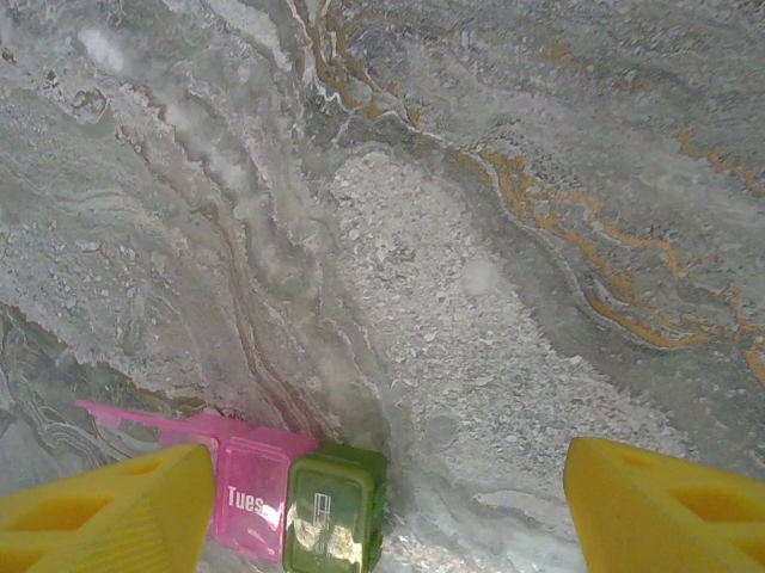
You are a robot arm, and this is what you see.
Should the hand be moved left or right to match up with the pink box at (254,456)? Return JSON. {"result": "left"}
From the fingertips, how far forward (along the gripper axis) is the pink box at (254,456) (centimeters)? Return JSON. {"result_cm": 5.0}
